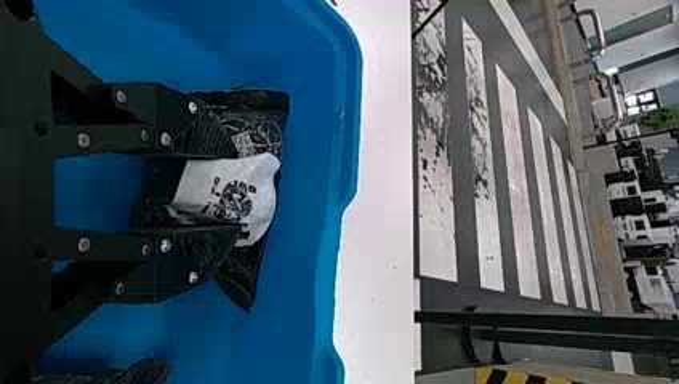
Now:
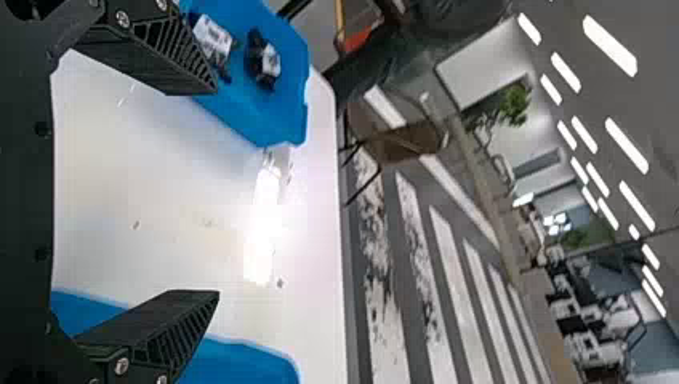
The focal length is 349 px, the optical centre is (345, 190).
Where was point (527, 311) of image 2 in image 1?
[582, 186]
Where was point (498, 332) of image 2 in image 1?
[548, 201]
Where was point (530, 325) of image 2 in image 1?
[582, 201]
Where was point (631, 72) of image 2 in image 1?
out of view
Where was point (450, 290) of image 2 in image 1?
[506, 154]
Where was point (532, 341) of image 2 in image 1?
[580, 216]
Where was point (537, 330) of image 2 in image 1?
[587, 207]
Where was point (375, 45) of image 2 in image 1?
out of view
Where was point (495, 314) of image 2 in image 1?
[548, 185]
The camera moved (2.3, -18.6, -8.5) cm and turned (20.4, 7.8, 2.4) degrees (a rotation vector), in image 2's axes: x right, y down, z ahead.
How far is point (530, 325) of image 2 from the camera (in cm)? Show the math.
In image 1: (582, 201)
Lens distortion: small
Corrected for the turn = (582, 201) rotated by (-20.4, -7.8, -2.4) degrees = (534, 317)
Shift in y = 317 - 325 = -8 px, too small to triangulate
Depth ≈ 558.0 cm
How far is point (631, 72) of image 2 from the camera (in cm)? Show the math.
In image 1: out of view, so can't triangulate
Depth ≈ 435.0 cm
